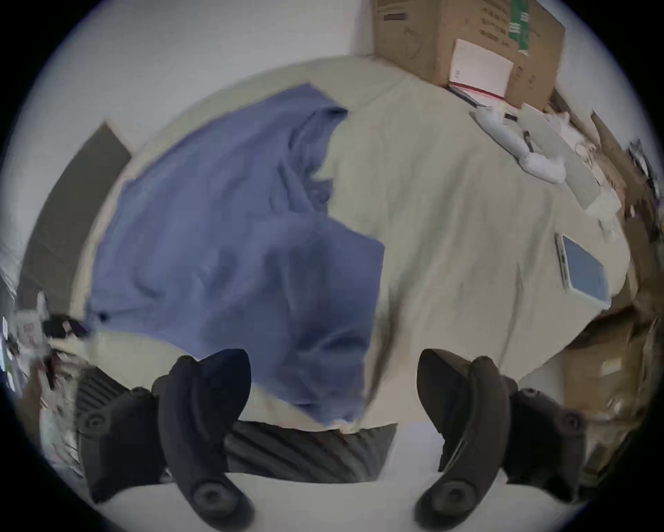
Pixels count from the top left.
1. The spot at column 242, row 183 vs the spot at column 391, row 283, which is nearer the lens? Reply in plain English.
Of the spot at column 242, row 183 and the spot at column 391, row 283, the lower depth value goes to the spot at column 391, row 283.
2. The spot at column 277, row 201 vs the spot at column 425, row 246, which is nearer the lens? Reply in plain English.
Of the spot at column 277, row 201 and the spot at column 425, row 246, the lower depth value goes to the spot at column 425, row 246.
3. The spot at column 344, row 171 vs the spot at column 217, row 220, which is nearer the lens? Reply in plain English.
Of the spot at column 344, row 171 and the spot at column 217, row 220, the lower depth value goes to the spot at column 344, row 171.
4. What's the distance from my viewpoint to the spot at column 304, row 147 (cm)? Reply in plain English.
The distance between the lens and the spot at column 304, row 147 is 20 cm.
